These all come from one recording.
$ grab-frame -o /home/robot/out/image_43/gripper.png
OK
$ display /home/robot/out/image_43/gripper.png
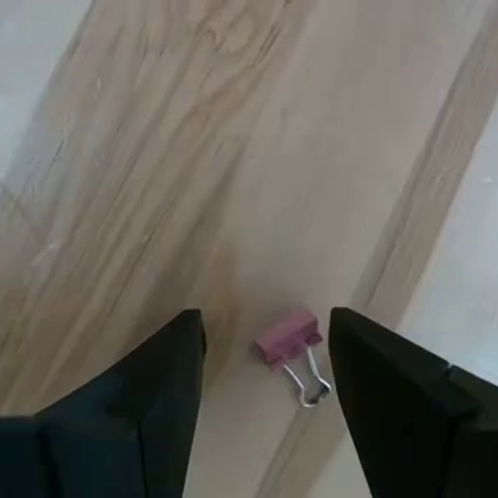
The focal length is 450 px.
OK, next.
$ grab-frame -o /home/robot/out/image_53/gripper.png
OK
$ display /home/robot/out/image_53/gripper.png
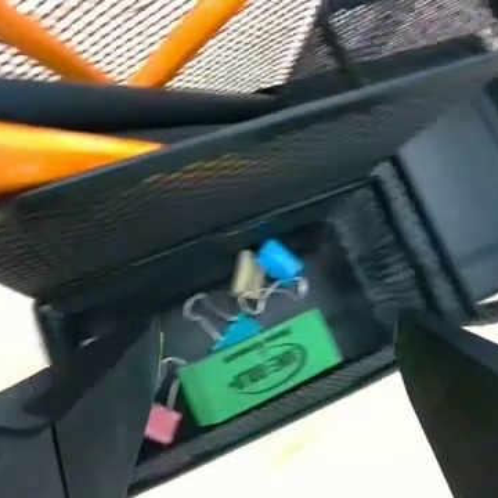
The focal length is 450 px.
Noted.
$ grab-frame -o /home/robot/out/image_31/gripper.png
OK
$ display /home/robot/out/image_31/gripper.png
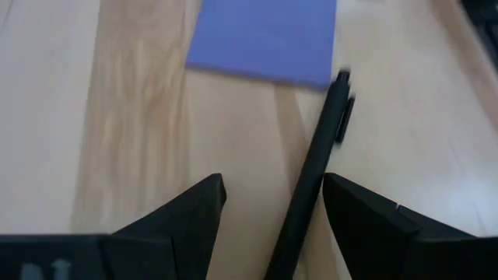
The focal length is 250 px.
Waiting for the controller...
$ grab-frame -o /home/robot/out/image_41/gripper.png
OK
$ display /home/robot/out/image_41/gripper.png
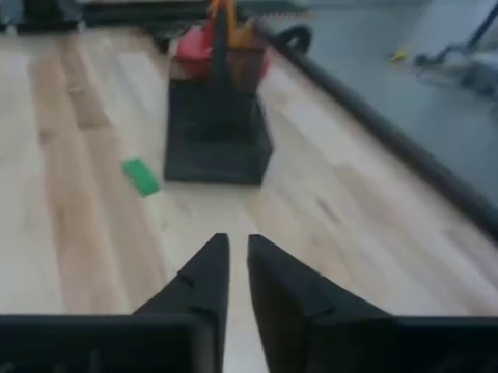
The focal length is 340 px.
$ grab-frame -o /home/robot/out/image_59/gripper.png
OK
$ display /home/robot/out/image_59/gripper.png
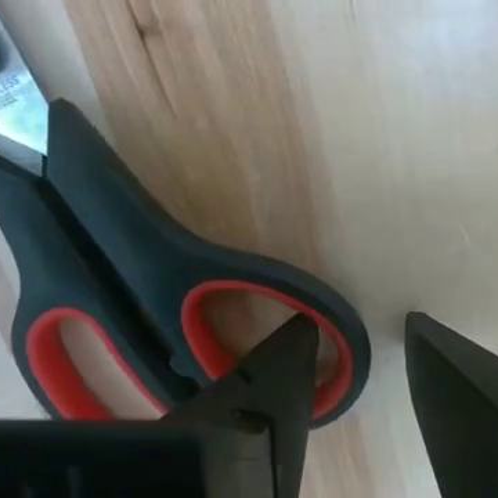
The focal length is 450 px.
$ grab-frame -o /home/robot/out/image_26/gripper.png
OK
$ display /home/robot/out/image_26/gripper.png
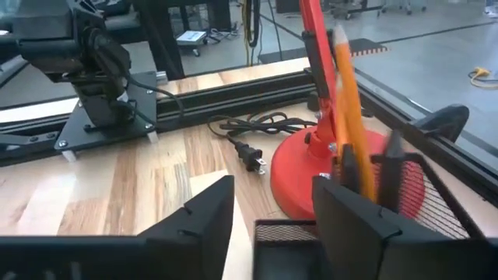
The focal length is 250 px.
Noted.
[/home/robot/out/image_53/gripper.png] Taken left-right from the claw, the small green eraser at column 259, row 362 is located 0.2 inches to the left.
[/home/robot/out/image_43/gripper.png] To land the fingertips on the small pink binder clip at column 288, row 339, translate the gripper 0.2 inches to the right, 0.1 inches down and 0.0 inches forward.
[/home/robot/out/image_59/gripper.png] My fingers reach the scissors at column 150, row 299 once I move 1.8 inches to the left, 0.5 inches up and 0.4 inches back.
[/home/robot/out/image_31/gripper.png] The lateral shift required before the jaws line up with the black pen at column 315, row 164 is 0.7 inches to the right.
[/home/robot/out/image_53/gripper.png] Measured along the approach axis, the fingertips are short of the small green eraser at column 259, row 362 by 1.0 inches.
